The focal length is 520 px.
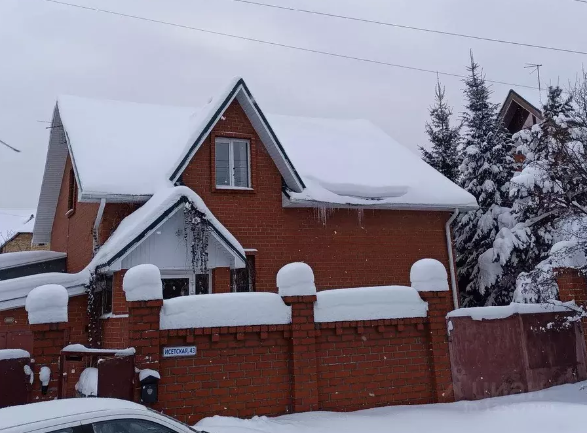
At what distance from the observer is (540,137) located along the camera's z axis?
14010mm

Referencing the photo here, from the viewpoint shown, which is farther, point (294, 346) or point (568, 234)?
point (568, 234)

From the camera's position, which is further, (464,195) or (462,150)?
(462,150)

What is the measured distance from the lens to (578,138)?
31.0 ft

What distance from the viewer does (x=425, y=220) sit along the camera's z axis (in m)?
14.3

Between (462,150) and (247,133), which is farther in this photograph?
(462,150)

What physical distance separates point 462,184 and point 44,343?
1509 cm

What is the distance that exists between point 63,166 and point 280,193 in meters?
7.79

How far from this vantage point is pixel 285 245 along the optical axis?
41.4 feet

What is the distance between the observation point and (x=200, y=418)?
22.1ft

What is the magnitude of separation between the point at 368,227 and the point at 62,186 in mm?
9996

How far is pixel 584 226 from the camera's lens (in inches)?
381

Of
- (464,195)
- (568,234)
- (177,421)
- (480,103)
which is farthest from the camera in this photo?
(480,103)

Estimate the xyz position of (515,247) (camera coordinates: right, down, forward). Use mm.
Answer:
(6881, 960, 16328)

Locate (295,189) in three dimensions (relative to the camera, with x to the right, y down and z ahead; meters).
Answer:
(0.04, -0.66, 12.64)

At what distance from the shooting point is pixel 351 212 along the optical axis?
13379 mm

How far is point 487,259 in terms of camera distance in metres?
16.5

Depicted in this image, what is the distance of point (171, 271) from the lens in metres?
10.6

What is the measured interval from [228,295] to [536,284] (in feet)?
21.1

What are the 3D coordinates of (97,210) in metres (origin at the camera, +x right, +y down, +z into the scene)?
(-4.49, -0.13, 11.89)

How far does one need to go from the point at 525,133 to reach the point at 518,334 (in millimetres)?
9336

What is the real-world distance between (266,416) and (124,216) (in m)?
6.35

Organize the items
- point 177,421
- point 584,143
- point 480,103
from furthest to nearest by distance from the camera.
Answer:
point 480,103 > point 584,143 > point 177,421
